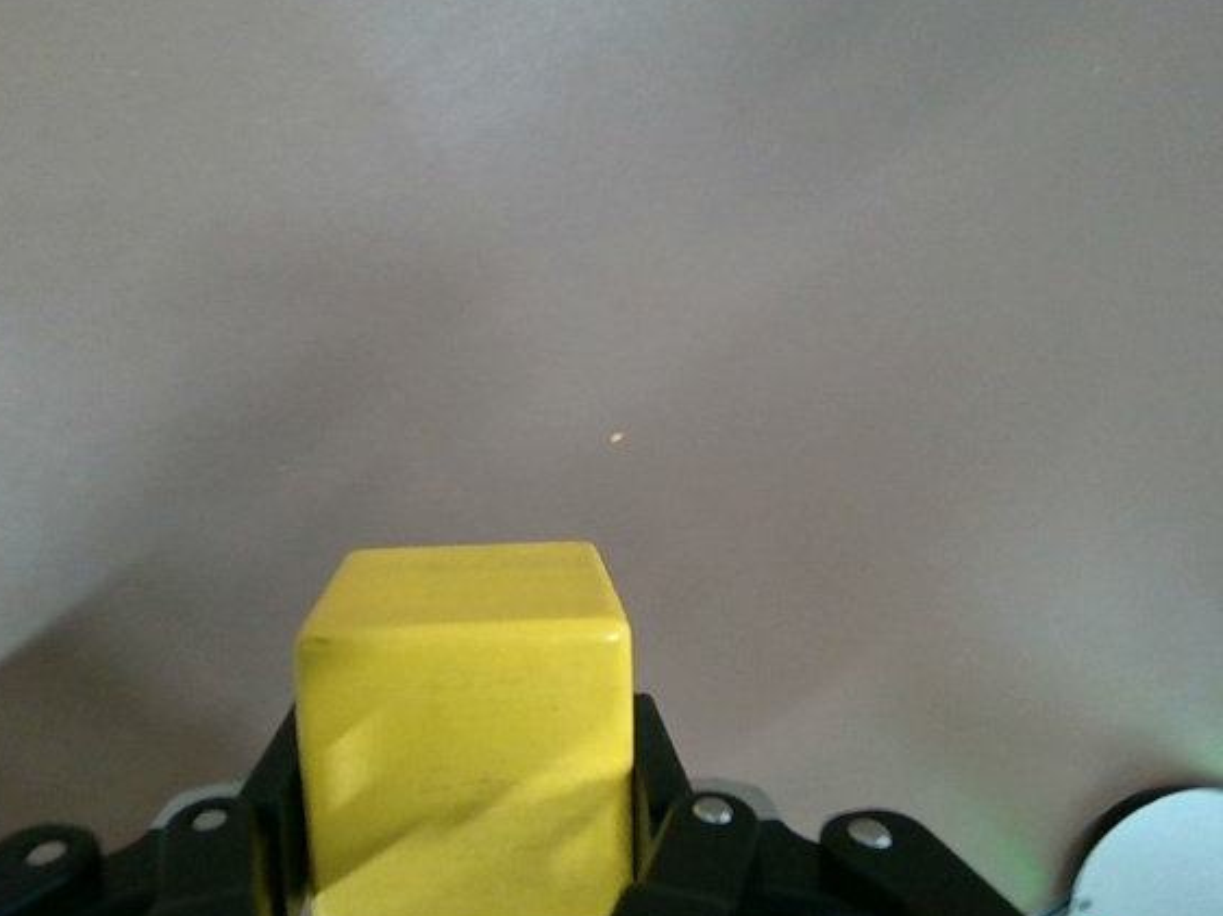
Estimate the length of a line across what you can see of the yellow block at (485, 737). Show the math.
Physical size ≈ 4.9 cm
Endpoints: (300, 746), (633, 730)
Size in the image = √((633 - 300)² + (746 - 730)²) = 333 px
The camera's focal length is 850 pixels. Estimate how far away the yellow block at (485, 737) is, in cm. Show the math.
Distance = focal length × physical size / size in the image = 850 × 4.9 / 333 = 12.5 cm
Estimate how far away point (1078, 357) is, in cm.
47.6
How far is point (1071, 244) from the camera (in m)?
0.45
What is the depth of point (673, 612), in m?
0.49
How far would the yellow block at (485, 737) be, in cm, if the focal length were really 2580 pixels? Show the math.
Distance = focal length × physical size / size in the image = 2580 × 4.9 / 333 = 38.0 cm
